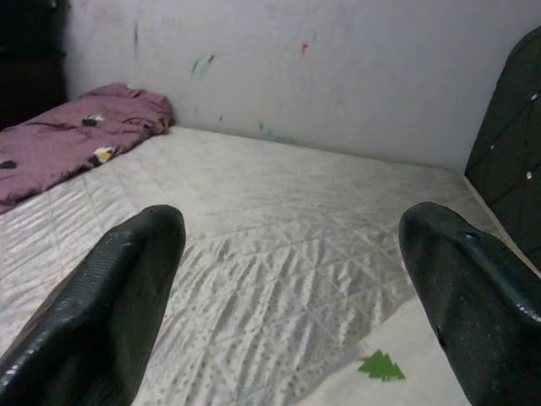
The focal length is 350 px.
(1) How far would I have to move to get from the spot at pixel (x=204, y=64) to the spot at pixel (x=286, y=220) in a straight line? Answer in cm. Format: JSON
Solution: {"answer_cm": 85.3}
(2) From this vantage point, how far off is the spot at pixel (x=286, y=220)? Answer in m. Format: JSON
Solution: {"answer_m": 0.908}
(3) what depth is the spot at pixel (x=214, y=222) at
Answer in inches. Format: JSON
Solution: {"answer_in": 34.0}
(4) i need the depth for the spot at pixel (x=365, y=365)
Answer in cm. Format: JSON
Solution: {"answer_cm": 38.7}
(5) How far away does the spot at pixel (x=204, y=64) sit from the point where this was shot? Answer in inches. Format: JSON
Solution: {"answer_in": 55.6}
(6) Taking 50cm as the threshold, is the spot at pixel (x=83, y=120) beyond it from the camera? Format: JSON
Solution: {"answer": true}
